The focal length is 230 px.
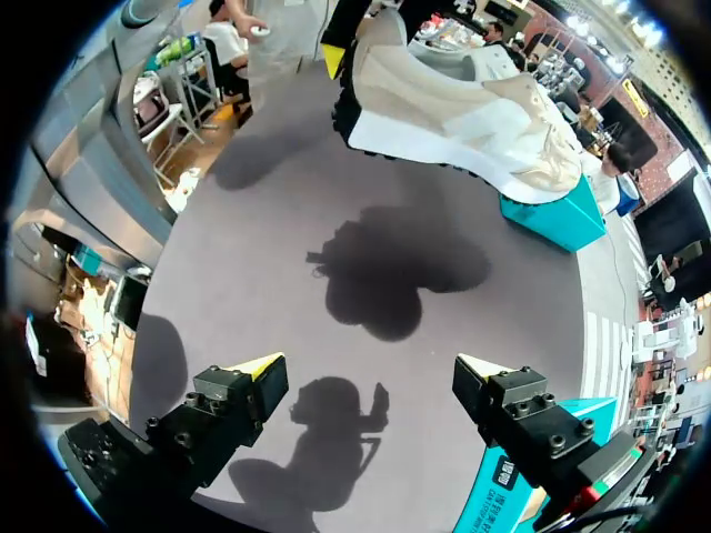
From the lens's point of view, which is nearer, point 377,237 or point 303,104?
point 377,237

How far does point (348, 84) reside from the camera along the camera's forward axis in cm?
13.9

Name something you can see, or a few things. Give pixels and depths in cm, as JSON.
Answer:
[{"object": "shoe", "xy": [457, 104], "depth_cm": 12.4}]

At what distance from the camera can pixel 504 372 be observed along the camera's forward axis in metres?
0.075

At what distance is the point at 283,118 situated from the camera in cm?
44.6

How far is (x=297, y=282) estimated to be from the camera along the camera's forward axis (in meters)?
0.332

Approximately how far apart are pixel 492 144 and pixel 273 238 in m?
0.324

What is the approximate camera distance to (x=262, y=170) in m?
0.384

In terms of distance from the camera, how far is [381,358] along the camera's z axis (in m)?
0.320

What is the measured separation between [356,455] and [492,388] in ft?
0.990

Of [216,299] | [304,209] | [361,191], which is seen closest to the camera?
[216,299]

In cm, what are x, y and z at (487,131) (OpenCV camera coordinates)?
(8.9, -10.9, 14.0)

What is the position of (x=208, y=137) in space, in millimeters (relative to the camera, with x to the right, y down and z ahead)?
(-1292, -1079, 1282)

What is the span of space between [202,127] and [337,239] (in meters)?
2.014

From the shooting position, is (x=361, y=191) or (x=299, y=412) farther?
(x=361, y=191)

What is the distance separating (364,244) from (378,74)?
0.270 m

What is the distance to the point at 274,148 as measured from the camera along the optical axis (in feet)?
1.338

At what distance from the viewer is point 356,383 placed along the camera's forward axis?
30.1cm
